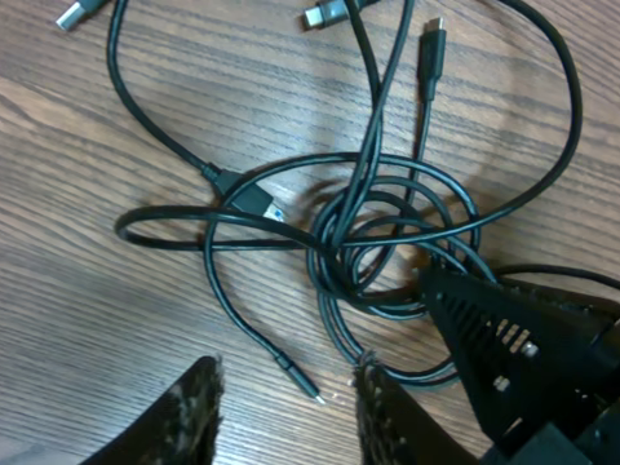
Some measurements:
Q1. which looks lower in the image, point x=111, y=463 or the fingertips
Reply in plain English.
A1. In the image, point x=111, y=463 appears lower than the fingertips.

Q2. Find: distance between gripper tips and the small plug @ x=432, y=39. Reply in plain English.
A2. My estimate: 19.1 cm.

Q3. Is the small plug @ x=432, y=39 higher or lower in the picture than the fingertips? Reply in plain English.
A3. The small plug @ x=432, y=39 is higher in the picture.

